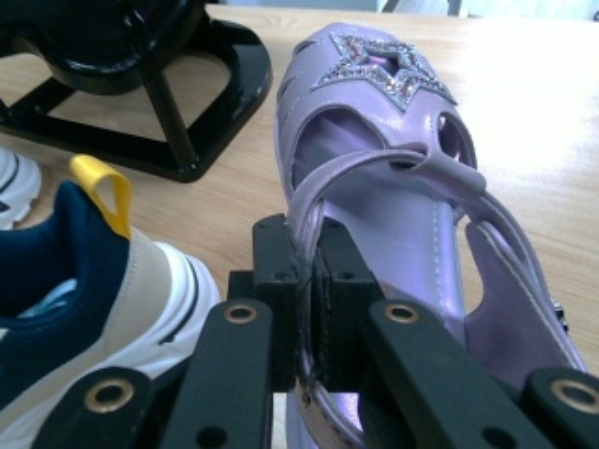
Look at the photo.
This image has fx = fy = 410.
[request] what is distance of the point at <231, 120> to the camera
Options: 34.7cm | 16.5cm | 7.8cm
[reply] 34.7cm
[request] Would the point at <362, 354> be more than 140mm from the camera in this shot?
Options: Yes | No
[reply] No
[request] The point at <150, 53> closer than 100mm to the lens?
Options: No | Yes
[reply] No
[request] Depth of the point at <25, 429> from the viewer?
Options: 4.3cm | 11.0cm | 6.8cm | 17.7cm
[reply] 17.7cm
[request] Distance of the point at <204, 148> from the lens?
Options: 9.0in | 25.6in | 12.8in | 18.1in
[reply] 12.8in
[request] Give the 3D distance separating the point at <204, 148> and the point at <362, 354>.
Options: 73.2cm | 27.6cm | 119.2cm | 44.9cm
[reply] 27.6cm
